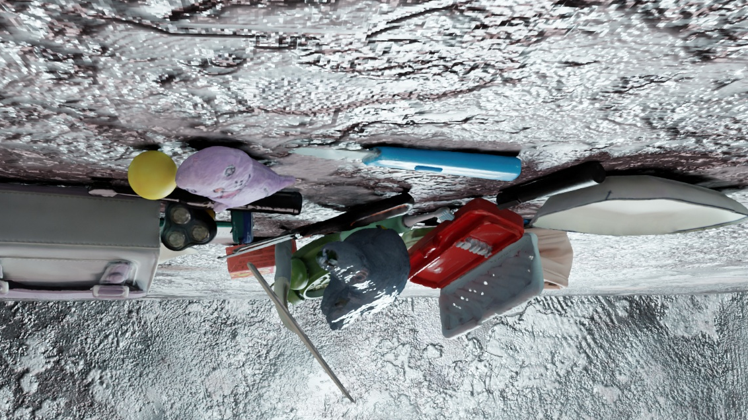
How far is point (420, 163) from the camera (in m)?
0.50
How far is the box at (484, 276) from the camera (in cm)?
75.5
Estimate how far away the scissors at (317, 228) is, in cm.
68.6
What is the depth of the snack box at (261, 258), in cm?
101.3
